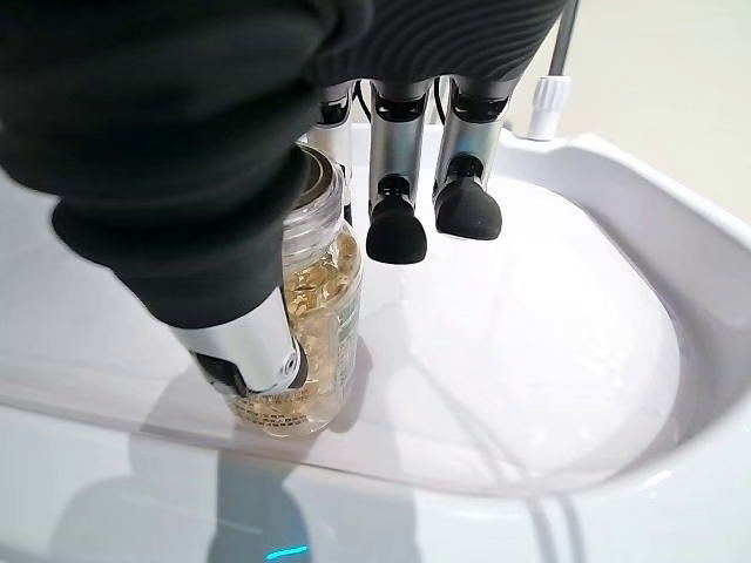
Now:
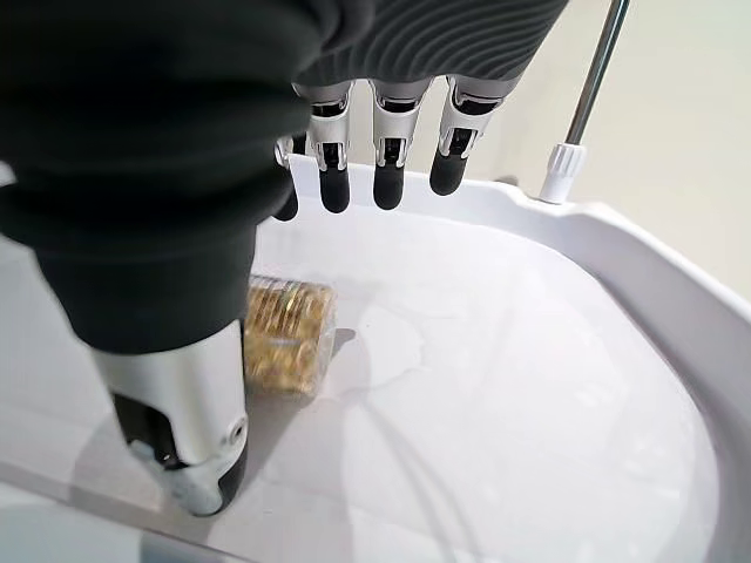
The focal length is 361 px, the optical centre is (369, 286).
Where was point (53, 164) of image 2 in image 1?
on the gripper
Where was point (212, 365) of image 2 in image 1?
on the gripper
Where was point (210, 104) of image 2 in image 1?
on the gripper
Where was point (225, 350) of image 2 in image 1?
on the gripper
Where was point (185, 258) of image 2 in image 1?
on the gripper
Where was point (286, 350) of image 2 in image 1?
moved
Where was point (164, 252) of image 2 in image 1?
on the gripper
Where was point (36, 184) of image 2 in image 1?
on the gripper
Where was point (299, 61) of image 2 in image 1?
on the gripper
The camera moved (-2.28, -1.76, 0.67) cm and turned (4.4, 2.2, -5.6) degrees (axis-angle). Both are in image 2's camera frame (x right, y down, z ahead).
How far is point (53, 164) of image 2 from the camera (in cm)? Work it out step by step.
In image 1: it moves with the camera, so can't triangulate
Depth by eye ≈ 4.5 cm
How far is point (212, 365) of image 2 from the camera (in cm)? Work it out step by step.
In image 1: it moves with the camera, so can't triangulate
Depth by eye ≈ 6.8 cm
